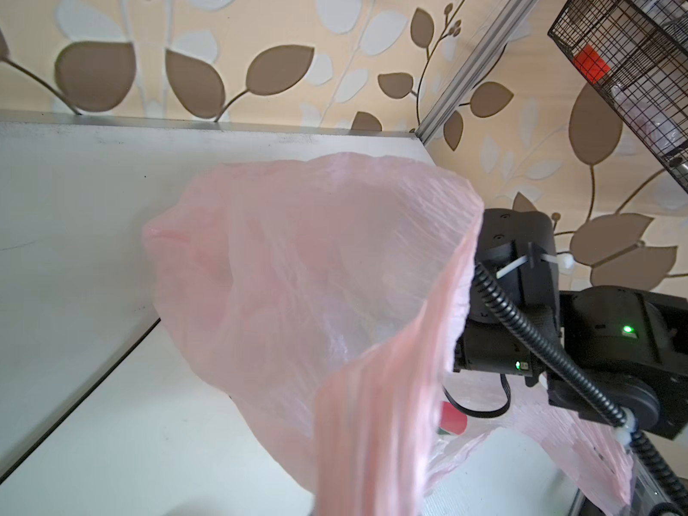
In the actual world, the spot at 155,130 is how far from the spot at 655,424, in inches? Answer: 22.1 in or so.
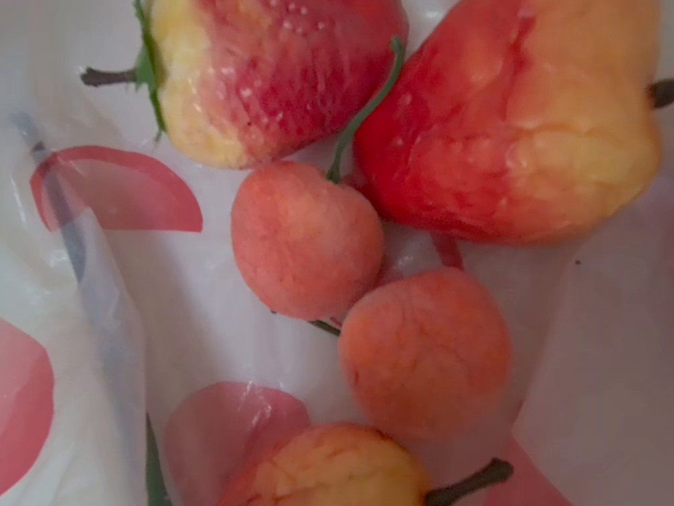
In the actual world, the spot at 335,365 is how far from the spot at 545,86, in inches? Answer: 3.4 in or so.
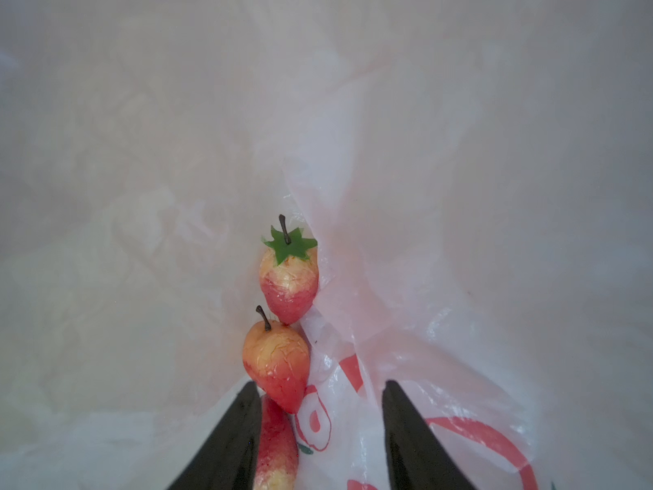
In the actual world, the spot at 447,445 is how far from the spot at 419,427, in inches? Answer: 3.9 in or so.
